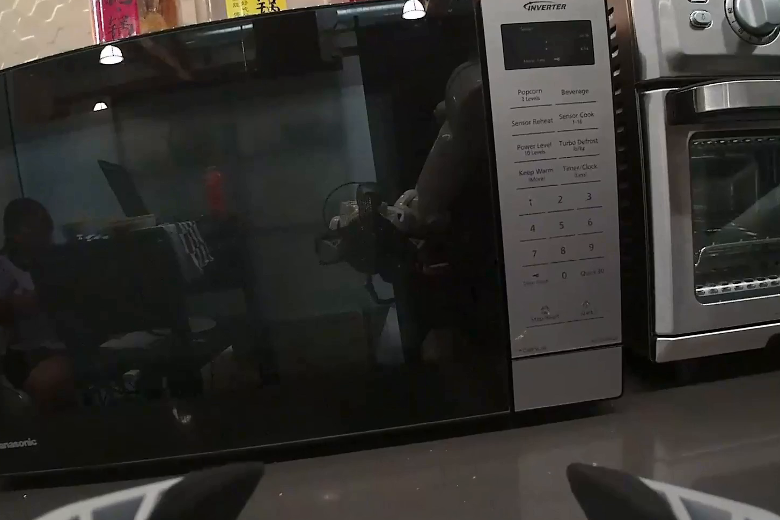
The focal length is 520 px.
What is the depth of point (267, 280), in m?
0.35
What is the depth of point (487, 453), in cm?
36.1
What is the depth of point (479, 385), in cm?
37.8
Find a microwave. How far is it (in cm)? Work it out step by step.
Position in the image: (338, 221)
Edges: (243, 18), (303, 442)
Apparent size = √((303 − 243)² + (442 − 18)²) = 428 px
Real size ≈ 28.6 cm
Distance = focal length × real size / apparent size = 520 × 28.6 / 428 = 34.7 cm
